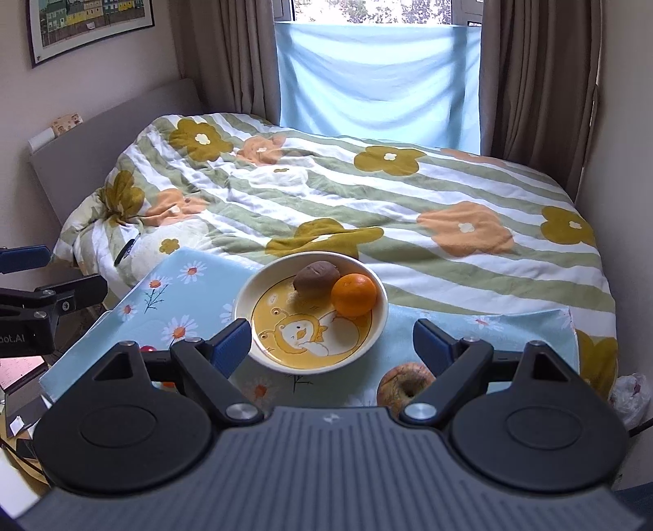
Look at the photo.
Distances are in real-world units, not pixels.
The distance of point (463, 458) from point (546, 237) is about 92.5 centimetres.
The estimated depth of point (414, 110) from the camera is 138.1 centimetres.
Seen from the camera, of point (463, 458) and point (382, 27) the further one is point (382, 27).
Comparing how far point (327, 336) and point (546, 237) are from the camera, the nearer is point (327, 336).
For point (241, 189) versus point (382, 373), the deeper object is point (241, 189).
